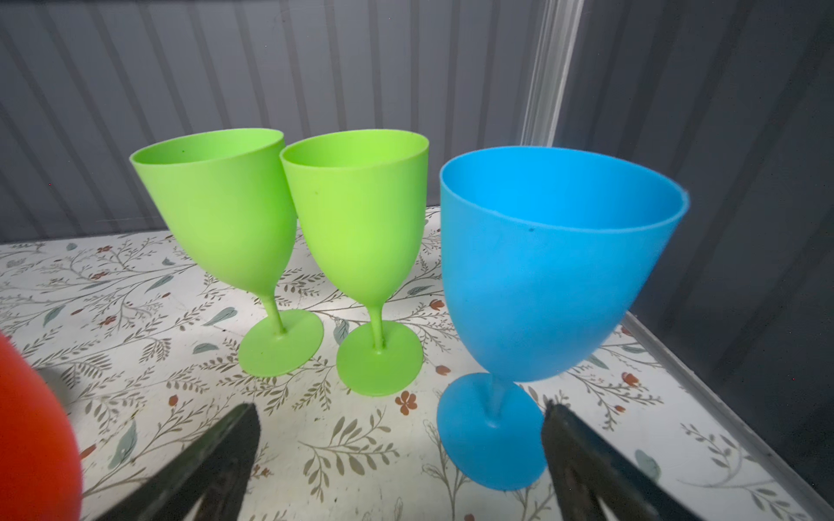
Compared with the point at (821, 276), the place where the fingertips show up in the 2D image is lower.
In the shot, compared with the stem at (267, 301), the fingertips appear lower.
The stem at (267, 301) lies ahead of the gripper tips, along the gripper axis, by 13.5cm.
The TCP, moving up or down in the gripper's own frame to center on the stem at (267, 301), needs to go 5.0cm down.
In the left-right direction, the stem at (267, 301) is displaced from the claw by 11.3cm left.
